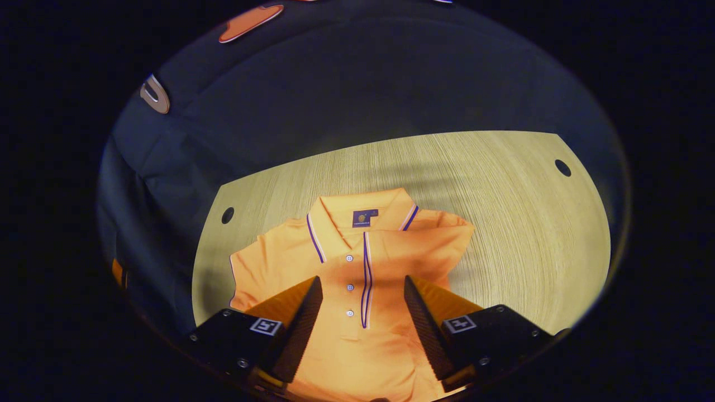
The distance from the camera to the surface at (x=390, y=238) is 9 inches.
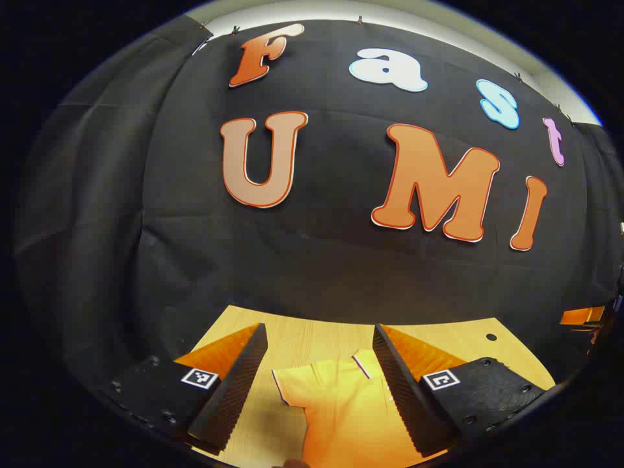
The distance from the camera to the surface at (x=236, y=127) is 18 inches.
